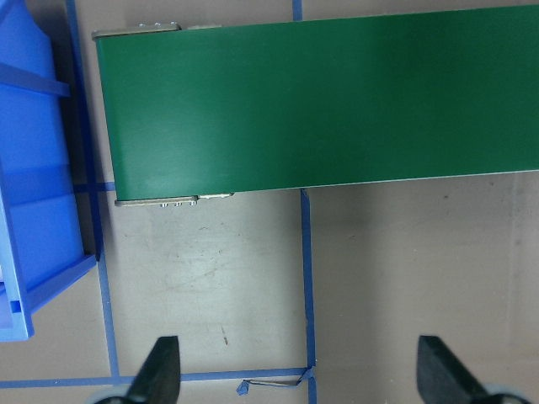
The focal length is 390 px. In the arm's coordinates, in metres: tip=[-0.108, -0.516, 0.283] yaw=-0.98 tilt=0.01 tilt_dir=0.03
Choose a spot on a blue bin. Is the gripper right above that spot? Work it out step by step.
Blue bin: pixel (44, 258)
Where the gripper would land: (283, 227)
Offset right in the picture: about -0.228 m
Offset up in the picture: about -0.012 m
Picture right, in the arm's axes = (cos(yaw), sin(yaw)) = (cos(-0.98), sin(-0.98)) = (0.557, -0.830)
Picture up, in the arm's axes = (-sin(yaw), cos(yaw)) = (0.830, 0.557)
Move = offset right * picture right + offset up * picture up = -0.228 * (0.557, -0.830) + (-0.012) * (0.830, 0.557) = (-0.137, 0.183) m
Goal = tip + move = (-0.108, -0.516) + (-0.137, 0.183) = (-0.245, -0.333) m
Length of the move = sqrt((-0.137)^2 + 0.183^2) = 0.229 m
Lined up (within 0.02 m)? 0.229 >= 0.02, so no
